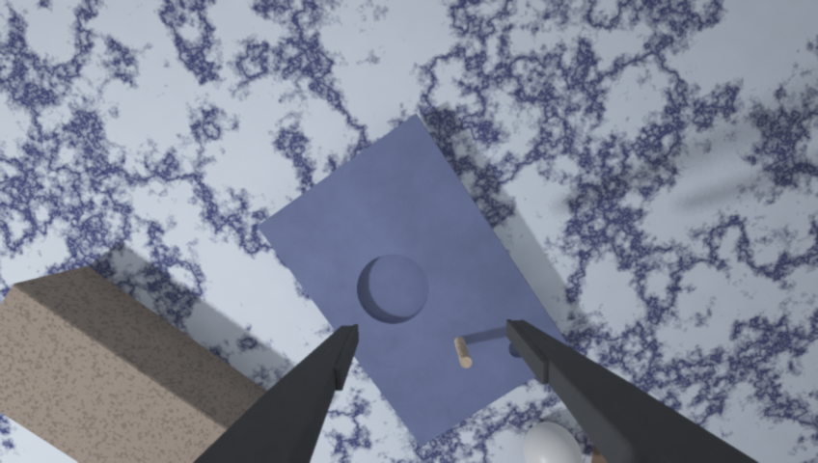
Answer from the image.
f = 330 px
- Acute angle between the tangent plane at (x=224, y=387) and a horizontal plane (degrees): 90°
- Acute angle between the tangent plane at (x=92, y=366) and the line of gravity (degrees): 90°
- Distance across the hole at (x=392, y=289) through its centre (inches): 2.0 inches
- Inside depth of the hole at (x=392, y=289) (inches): 0.3 inches
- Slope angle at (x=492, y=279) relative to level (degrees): 0°
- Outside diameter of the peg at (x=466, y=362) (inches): 0.3 inches
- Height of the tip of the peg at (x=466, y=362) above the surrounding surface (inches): 1.1 inches
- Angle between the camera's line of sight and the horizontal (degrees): 83°
